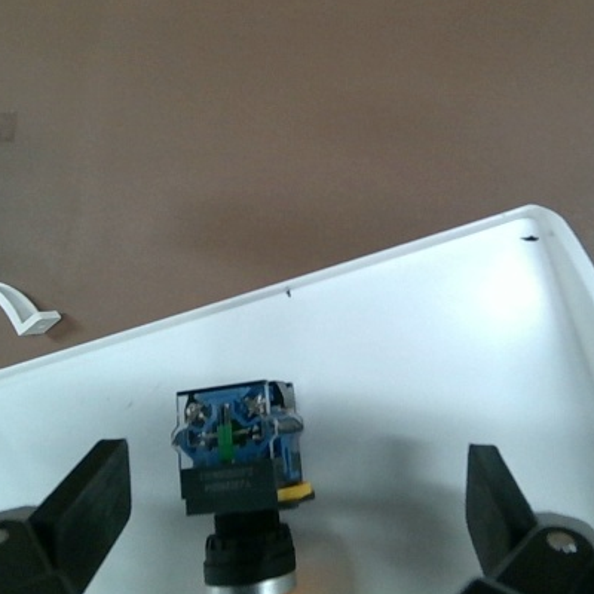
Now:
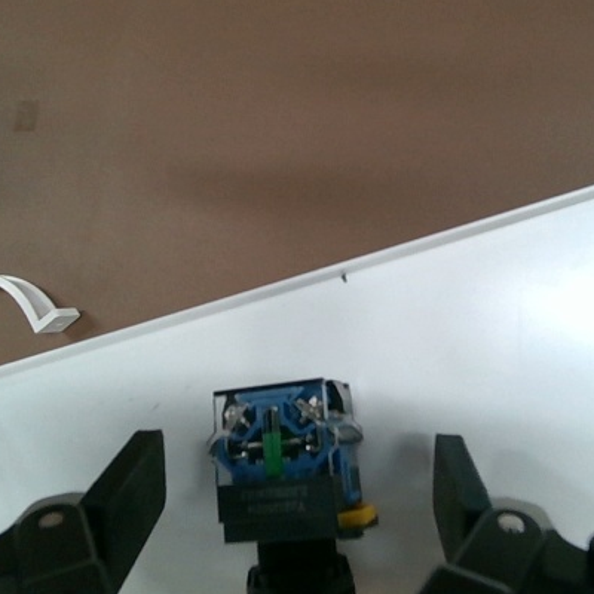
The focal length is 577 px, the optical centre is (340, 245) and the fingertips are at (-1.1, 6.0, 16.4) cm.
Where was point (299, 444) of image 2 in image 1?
[247, 434]
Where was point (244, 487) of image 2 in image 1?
[202, 470]
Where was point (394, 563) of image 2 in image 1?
[327, 528]
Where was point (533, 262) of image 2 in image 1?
[444, 279]
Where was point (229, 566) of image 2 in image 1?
[192, 533]
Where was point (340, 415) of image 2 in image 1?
[283, 409]
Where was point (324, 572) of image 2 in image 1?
[266, 536]
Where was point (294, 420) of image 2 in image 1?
[243, 415]
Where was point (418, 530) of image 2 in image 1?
[346, 501]
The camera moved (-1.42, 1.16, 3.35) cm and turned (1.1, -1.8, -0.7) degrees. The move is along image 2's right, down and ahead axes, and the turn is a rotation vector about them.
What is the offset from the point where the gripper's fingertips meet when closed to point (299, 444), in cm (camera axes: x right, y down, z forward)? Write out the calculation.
Match in image 1: (247, 434)
Lens distortion: small
Without the rotation = (247, 434) rotated by (-1.1, 1.8, 0.7) degrees = (263, 444)
Parallax in x = 263 − 299 = -36 px
Pixels from centre = 263 − 340 = -77 px
Depth = (focal length × move right − pixels from centre × move ahead) ÷ parallax = (577 × (-1.42) − (-77) × 3.35) ÷ (-36) = (-819.34 − (-257.95)) ÷ (-36) = -561.39 ÷ (-36) = 15.6 cm
Right of the camera = (x − centre x) × depth ÷ focal length = (299 − 340) × 15.6 ÷ 577 = -1.1 cm
Down from the camera = (y − centre y) × depth ÷ focal length = (444 − 245) × 15.6 ÷ 577 = 5.4 cm
From the fingertips = (right, down, depth) − fingertips = (-1.1, 5.4, 15.6) − (-1.1, 6.0, 16.4) = (0.0, -0.6, -0.8) cm
If I closed now, would that point be between the fingertips? yes
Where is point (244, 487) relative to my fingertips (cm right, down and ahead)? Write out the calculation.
Match in image 1: (202, 470)
Lens distortion: small
Without the rotation = (202, 470) rotated by (-1.1, 1.8, 0.7) degrees = (217, 480)
Parallax in x = 217 − 244 = -27 px
Pixels from centre = 217 − 340 = -123 px
Depth = (focal length × move right − pixels from centre × move ahead) ÷ parallax = (577 × (-1.42) − (-123) × 3.35) ÷ (-27) = (-819.34 − (-412.05)) ÷ (-27) = -407.29 ÷ (-27) = 15.1 cm
Right of the camera = (x − centre x) × depth ÷ focal length = (244 − 340) × 15.1 ÷ 577 = -2.5 cm
Down from the camera = (y − centre y) × depth ÷ focal length = (487 − 245) × 15.1 ÷ 577 = 6.3 cm
From the fingertips = (right, down, depth) − fingertips = (-2.5, 6.3, 15.1) − (-1.1, 6.0, 16.4) = (-1.4, 0.3, -1.3) cm
If I closed now, would that point be between the fingertips? yes
